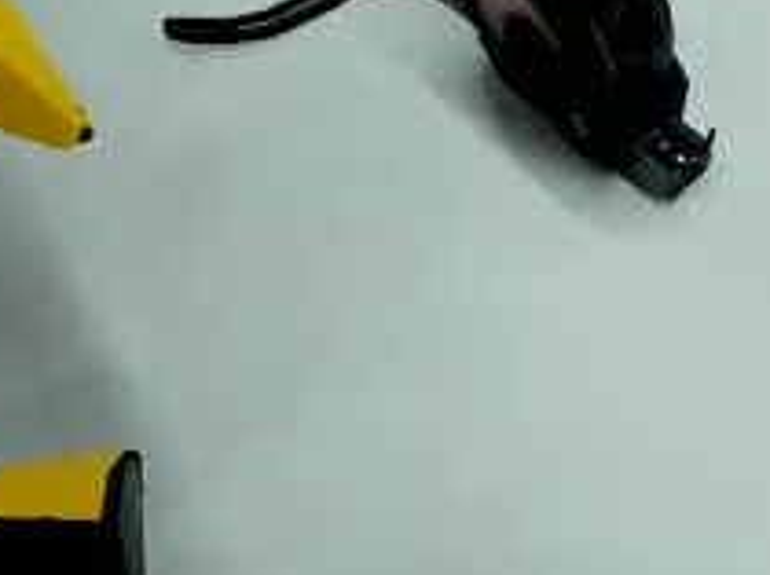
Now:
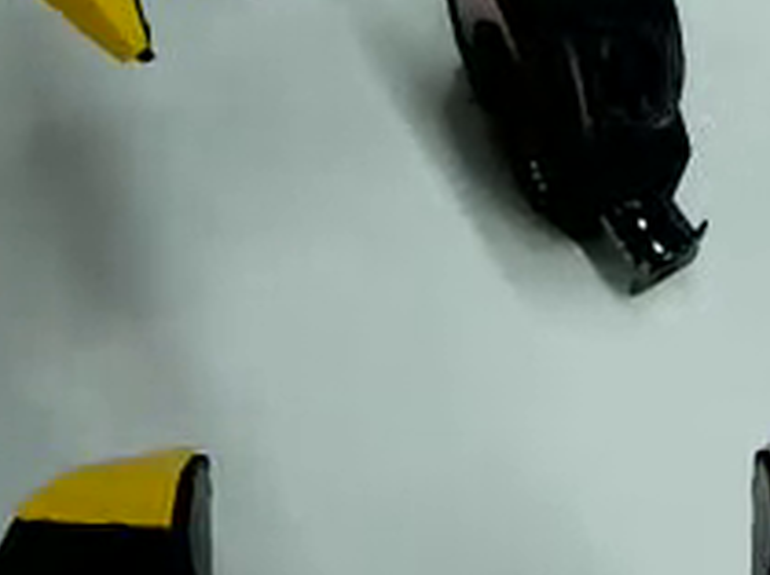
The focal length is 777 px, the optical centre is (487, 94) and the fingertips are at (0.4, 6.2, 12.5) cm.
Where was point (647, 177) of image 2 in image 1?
[660, 108]
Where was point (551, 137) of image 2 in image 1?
[584, 93]
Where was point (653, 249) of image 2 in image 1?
[678, 161]
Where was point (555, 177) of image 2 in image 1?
[594, 123]
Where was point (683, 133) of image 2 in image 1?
[679, 68]
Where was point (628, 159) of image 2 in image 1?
[648, 94]
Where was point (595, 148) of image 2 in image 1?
[621, 91]
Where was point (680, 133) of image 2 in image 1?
[677, 68]
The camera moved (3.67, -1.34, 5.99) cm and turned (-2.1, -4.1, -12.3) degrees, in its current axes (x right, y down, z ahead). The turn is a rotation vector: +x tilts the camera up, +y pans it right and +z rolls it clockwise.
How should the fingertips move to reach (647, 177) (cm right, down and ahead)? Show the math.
In image 1: (660, 108)
Lens distortion: small
Without the rotation = (660, 108) rotated by (2.1, 4.1, 12.3) degrees = (715, 123)
Disparity in x = 715 − 647 = 68 px
Pixels from centre = 715 − 487 = 228 px
Depth = (focal length × move right − pixels from centre × move ahead) ÷ disparity = (777 × 3.67 − 228 × 5.99) ÷ 68 = (2851.59 − 1365.72) ÷ 68 = 1485.87 ÷ 68 = 21.9 cm
Right of the camera = (x − centre x) × depth ÷ focal length = (647 − 487) × 21.9 ÷ 777 = 4.5 cm
Down from the camera = (y − centre y) × depth ÷ focal length = (177 − 94) × 21.9 ÷ 777 = 2.3 cm
Offset = (right, down, depth) − fingertips = (4.5, 2.3, 21.9) − (0.4, 6.2, 12.5) = (4.1, -3.9, 9.4) cm
Between the fingers? no
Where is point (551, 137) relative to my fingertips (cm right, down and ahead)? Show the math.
In image 1: (584, 93)
Lens distortion: small
Without the rotation = (584, 93) rotated by (2.1, 4.1, 12.3) degrees = (642, 91)
Disparity in x = 642 − 551 = 91 px
Pixels from centre = 642 − 487 = 155 px
Depth = (focal length × move right − pixels from centre × move ahead) ÷ disparity = (777 × 3.67 − 155 × 5.99) ÷ 91 = (2851.59 − 928.45) ÷ 91 = 1923.14 ÷ 91 = 21.1 cm
Right of the camera = (x − centre x) × depth ÷ focal length = (551 − 487) × 21.1 ÷ 777 = 1.7 cm
Down from the camera = (y − centre y) × depth ÷ focal length = (137 − 94) × 21.1 ÷ 777 = 1.2 cm
Offset = (right, down, depth) − fingertips = (1.7, 1.2, 21.1) − (0.4, 6.2, 12.5) = (1.3, -5.0, 8.6) cm
Between the fingers? no
